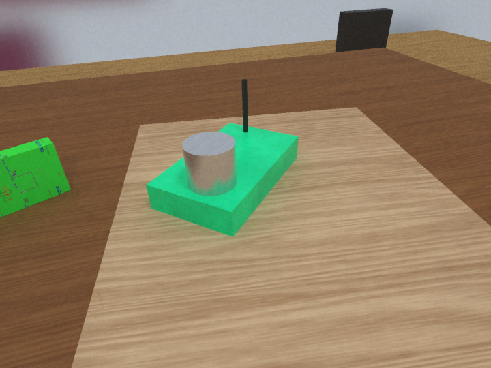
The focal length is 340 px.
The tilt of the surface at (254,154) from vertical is 90 degrees.
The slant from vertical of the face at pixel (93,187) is 90 degrees.
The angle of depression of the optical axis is 34 degrees.
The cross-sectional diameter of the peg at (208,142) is 4.5 centimeters.
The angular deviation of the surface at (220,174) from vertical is 0 degrees.
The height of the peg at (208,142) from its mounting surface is 3.9 centimeters.
